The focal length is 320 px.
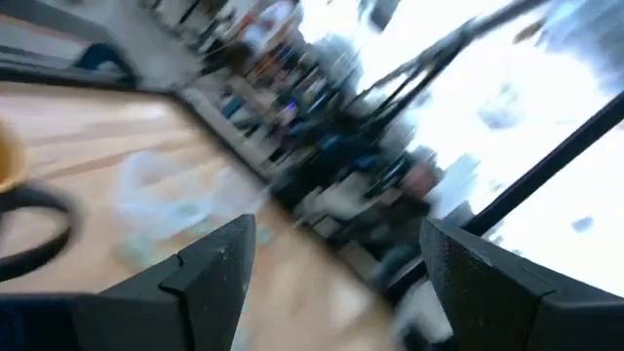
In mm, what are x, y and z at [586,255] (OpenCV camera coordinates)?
(2489, 702, 2857)

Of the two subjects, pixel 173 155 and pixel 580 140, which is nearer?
pixel 173 155

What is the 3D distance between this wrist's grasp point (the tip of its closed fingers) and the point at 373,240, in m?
0.70

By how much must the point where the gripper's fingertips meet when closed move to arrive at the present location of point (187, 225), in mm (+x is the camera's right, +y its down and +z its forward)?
(-177, 42, 305)

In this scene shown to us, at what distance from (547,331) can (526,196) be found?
78.2cm

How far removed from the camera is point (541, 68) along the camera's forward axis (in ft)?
9.64

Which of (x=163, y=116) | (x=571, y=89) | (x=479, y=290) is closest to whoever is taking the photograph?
(x=479, y=290)

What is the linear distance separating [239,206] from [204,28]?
4.03 meters

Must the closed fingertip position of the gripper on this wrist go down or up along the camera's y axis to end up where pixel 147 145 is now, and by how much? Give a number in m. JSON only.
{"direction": "up", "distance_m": 0.071}

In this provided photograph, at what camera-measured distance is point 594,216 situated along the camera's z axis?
2848 millimetres

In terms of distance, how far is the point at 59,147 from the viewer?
346mm

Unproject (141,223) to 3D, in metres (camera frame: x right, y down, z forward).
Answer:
(-0.194, 0.050, 0.353)

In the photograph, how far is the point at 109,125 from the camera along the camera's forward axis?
0.45 m

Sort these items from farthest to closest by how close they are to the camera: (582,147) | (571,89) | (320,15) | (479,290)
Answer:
1. (320,15)
2. (571,89)
3. (582,147)
4. (479,290)

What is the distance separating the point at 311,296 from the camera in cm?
52.9

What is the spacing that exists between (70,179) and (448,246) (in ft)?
1.23

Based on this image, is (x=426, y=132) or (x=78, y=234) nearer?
(x=78, y=234)

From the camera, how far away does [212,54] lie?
3.90 metres

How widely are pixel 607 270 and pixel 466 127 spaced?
1.77 metres

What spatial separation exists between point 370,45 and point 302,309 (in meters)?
3.45

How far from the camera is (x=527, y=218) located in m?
3.01

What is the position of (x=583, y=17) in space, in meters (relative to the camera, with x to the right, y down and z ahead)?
(2.409, -1.452, 2.801)

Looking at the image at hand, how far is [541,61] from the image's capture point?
2936 millimetres

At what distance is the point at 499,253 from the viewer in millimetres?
77

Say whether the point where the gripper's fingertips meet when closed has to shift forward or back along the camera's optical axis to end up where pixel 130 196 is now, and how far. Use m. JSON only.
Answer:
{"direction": "forward", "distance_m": 0.265}

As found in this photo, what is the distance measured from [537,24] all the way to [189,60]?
3.77 m

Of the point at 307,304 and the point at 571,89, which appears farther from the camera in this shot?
the point at 571,89
